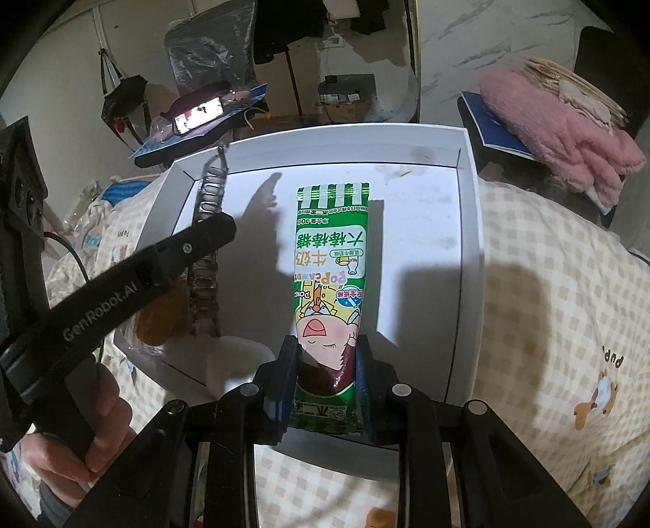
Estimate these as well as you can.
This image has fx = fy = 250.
* **distance from camera to the surface at (288, 462):** 5 inches
* **the surface at (163, 386) or the surface at (298, 77) farther away:** The surface at (298, 77)
* **the surface at (515, 335) to the surface at (239, 285) dist:** 7 inches
